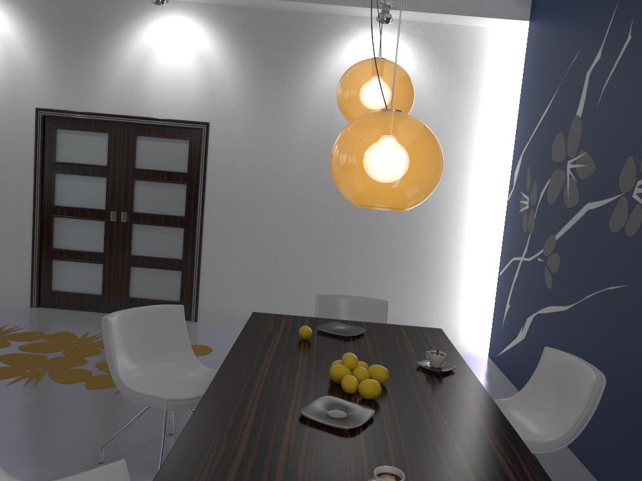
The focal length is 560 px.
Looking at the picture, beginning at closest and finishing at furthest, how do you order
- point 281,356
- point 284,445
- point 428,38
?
1. point 284,445
2. point 281,356
3. point 428,38

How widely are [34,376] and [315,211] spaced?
114 inches

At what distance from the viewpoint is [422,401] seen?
2.16 m

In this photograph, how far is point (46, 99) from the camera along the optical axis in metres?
5.59

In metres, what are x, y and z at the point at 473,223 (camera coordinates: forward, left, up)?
(5.64, -1.55, 0.18)

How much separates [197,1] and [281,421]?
4.71 metres

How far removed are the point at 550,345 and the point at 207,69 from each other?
13.2 ft

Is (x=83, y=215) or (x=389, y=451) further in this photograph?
(x=83, y=215)

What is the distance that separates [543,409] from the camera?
9.42 feet

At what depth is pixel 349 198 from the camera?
1.74 m

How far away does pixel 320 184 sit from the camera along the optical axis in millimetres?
5631

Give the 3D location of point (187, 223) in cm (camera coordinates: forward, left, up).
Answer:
(572, 138, 18)

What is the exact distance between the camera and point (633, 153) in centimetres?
314

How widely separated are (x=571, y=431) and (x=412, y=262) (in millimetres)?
3219

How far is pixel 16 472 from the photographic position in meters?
2.81

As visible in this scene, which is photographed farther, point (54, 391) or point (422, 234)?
point (422, 234)

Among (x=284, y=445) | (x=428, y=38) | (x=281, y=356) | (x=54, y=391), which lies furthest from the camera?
(x=428, y=38)

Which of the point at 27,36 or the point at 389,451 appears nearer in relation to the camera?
the point at 389,451

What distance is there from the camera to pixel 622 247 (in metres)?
3.18

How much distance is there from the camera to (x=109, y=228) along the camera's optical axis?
18.8 feet

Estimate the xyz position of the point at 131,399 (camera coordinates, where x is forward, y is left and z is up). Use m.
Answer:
(2.76, 0.94, -0.79)

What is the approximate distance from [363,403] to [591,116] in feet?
8.90

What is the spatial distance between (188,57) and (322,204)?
1.98 metres
